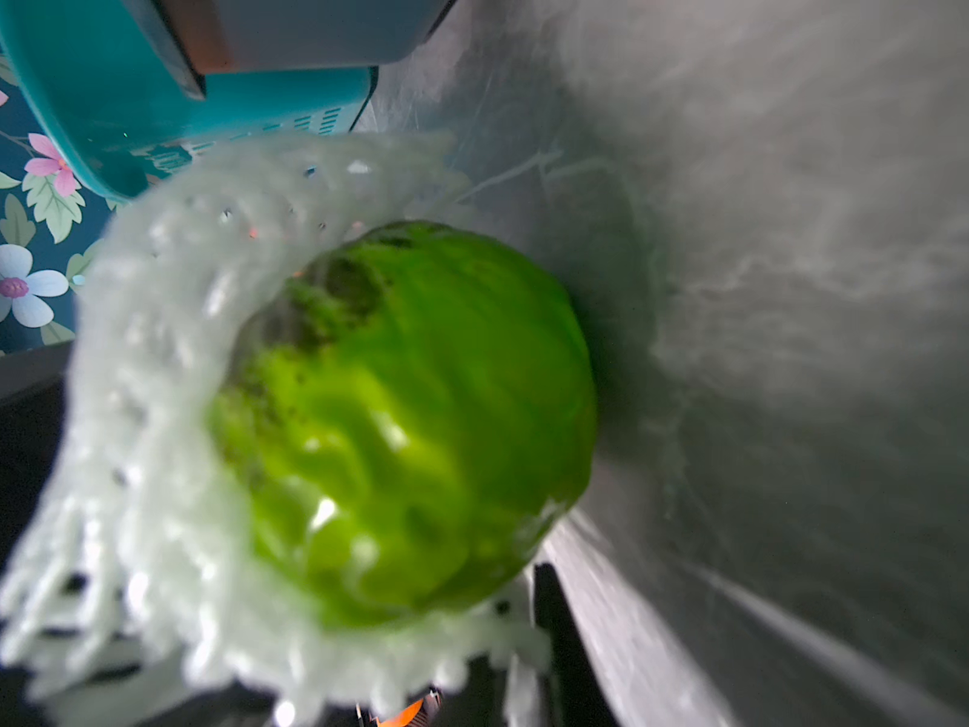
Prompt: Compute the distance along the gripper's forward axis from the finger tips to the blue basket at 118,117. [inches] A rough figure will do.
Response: 3 inches.

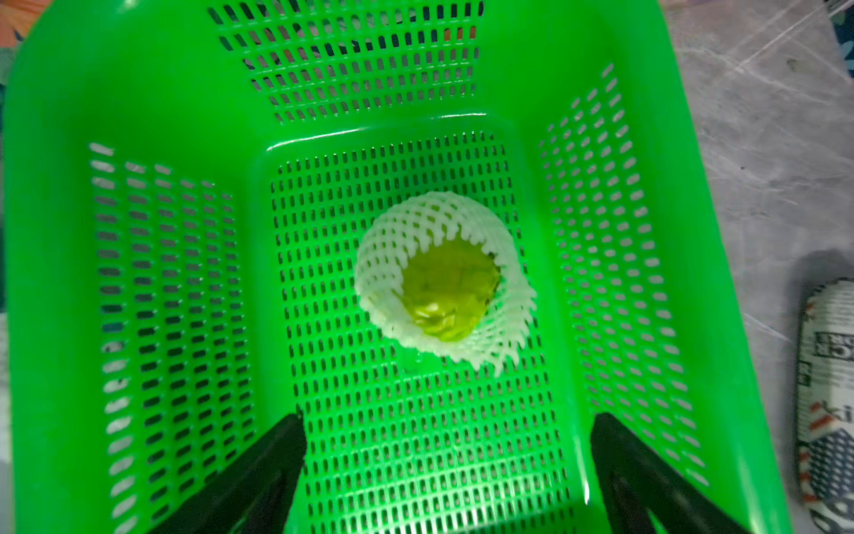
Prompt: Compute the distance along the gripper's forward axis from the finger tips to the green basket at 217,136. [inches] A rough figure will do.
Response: 5 inches.

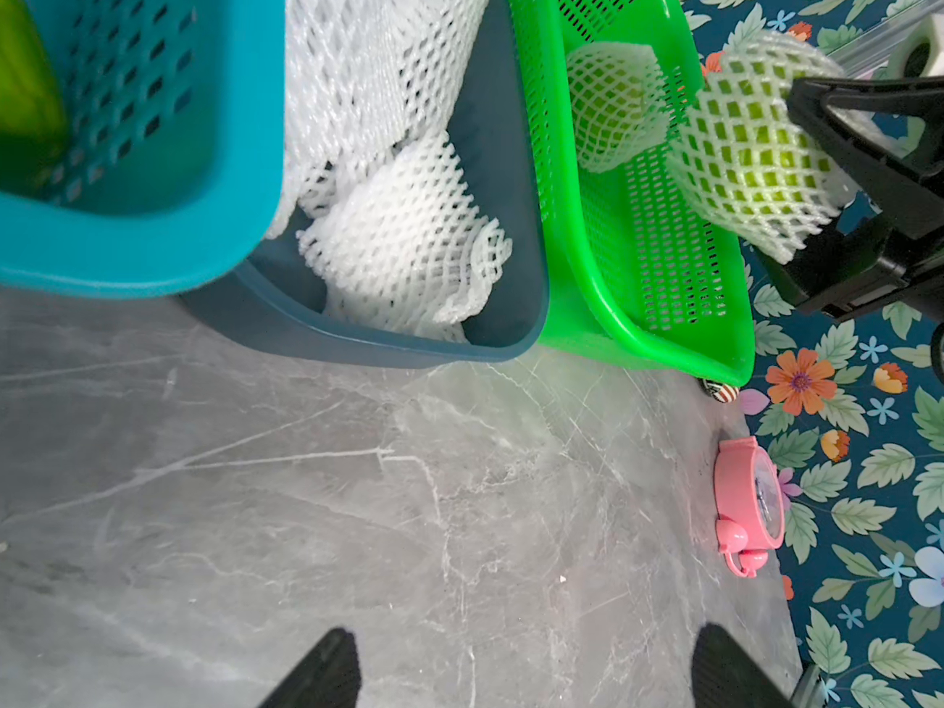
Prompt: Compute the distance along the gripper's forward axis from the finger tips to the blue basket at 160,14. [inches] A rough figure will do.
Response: 3 inches.

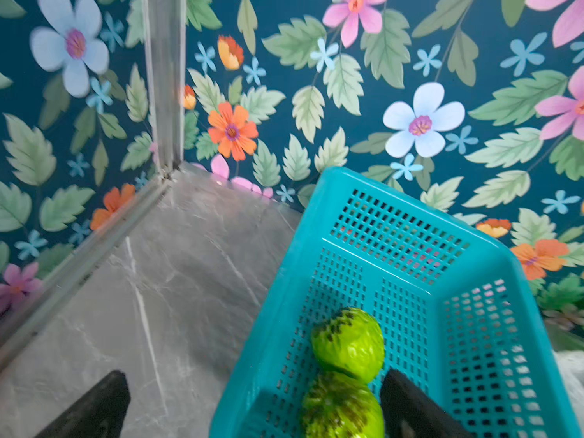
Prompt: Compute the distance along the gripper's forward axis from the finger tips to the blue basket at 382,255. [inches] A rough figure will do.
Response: 11 inches.

